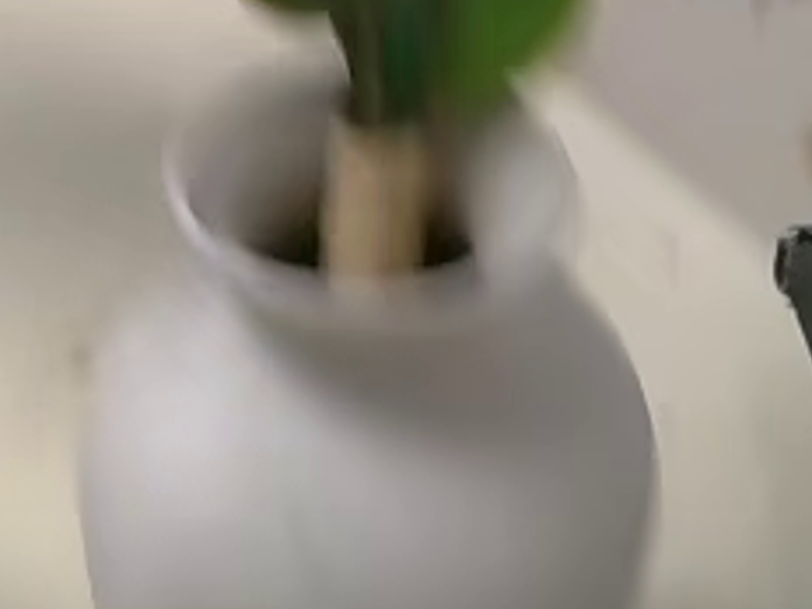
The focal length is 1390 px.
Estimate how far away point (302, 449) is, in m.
0.174
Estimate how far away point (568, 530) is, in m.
0.180
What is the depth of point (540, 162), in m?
0.183
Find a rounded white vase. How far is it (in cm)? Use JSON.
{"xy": [369, 498], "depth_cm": 17.2}
